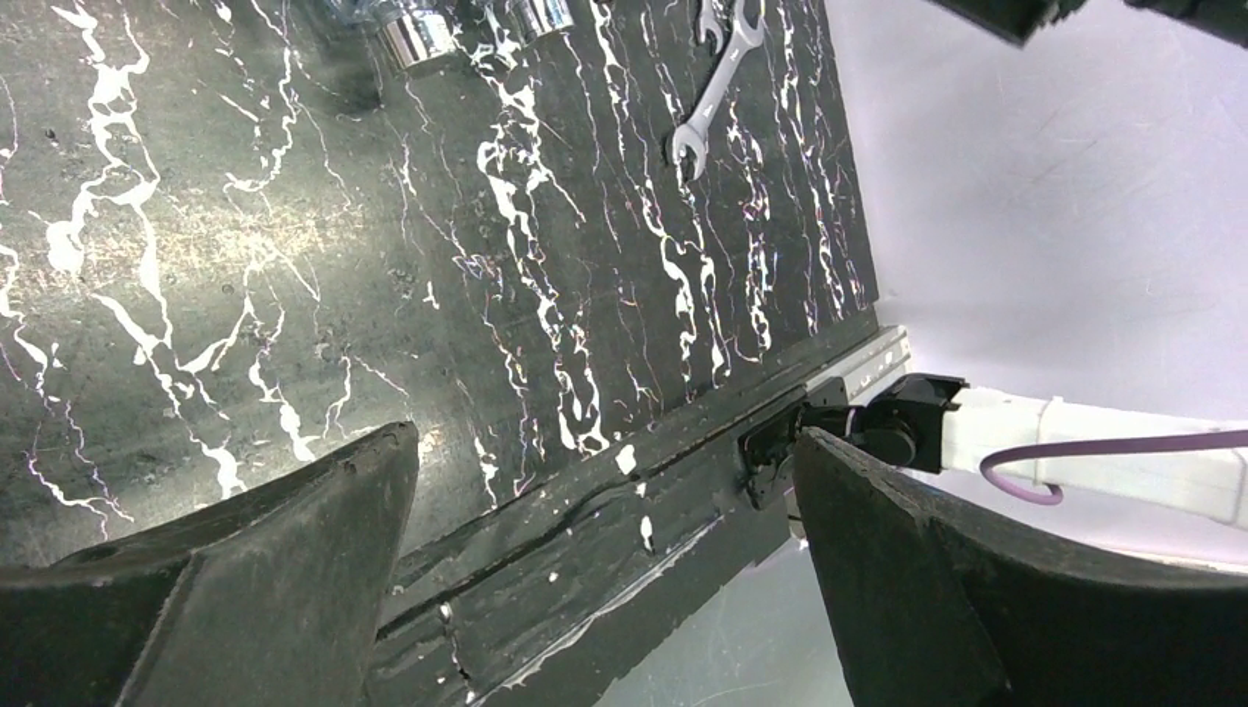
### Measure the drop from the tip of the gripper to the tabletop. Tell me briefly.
The tips are 220 mm up.

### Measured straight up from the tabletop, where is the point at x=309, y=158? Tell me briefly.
It's 0 mm up.

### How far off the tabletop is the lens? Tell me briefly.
It's 330 mm up.

